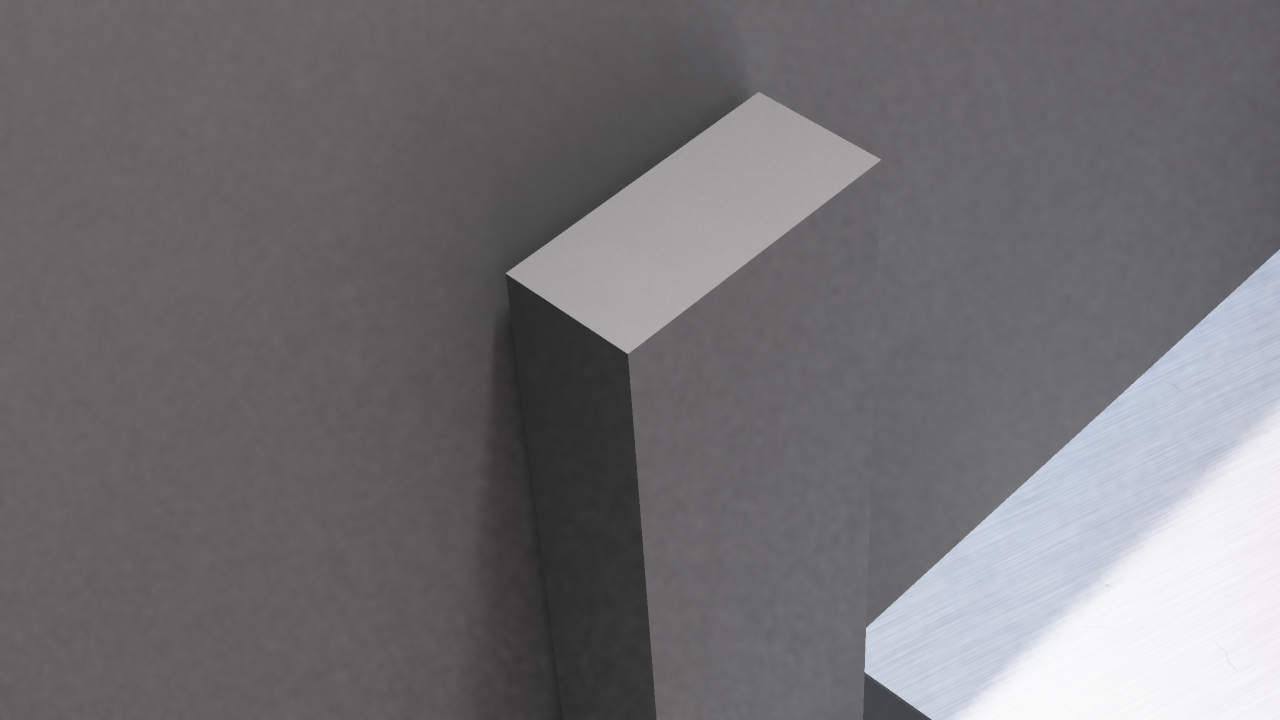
In camera coordinates, point (66,698) has a depth of 31 cm.
Along the camera's viewing axis, point (923,588) is 64 cm out.
Depth-wise, of point (917,691) and point (17,285), the nearer is point (17,285).
Point (1182,291) has a depth from the camera of 54 cm.
Along the camera's viewing axis, point (921,11) is 38 cm out.
The estimated depth of point (1225,269) from the camera is 55 cm.
